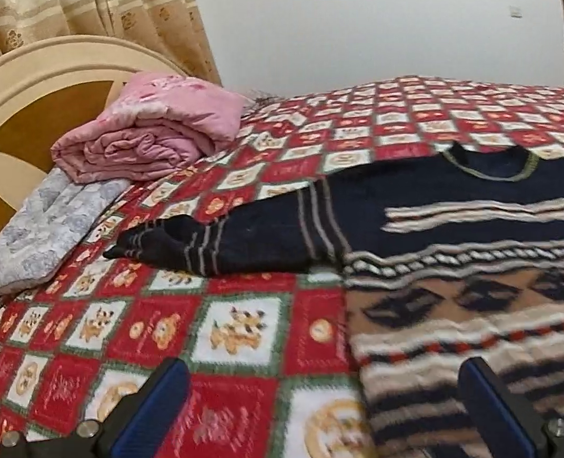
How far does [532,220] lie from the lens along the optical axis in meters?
0.299

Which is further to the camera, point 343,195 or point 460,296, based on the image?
point 343,195

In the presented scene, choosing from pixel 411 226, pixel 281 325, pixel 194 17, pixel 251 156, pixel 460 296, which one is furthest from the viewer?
pixel 194 17

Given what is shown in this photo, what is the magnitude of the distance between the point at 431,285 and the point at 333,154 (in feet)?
1.370

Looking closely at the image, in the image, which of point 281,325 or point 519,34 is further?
point 519,34

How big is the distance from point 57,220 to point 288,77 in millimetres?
1641

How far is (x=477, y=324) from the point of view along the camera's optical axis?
20.3 cm

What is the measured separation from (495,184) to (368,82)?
5.636 feet

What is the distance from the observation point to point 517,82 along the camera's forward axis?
1656 millimetres

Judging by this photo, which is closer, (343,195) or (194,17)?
(343,195)

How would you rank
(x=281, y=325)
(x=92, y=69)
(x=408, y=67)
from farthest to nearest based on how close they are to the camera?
(x=408, y=67)
(x=92, y=69)
(x=281, y=325)

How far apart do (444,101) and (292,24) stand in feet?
3.935

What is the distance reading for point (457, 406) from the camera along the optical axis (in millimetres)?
149

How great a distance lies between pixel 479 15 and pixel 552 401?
237.6 centimetres

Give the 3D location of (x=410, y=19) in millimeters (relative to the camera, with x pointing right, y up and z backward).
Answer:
(750, 1370, -1616)

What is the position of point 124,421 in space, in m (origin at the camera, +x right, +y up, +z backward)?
(-0.046, -0.052, -0.071)

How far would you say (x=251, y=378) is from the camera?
22.6cm

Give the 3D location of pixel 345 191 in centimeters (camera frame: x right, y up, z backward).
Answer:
(8.8, 5.3, -44.4)

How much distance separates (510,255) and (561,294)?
0.071 meters

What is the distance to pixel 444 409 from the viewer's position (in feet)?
0.485

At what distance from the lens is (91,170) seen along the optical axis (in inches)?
29.89

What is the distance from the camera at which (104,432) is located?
65mm

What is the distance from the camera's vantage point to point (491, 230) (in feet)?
0.986
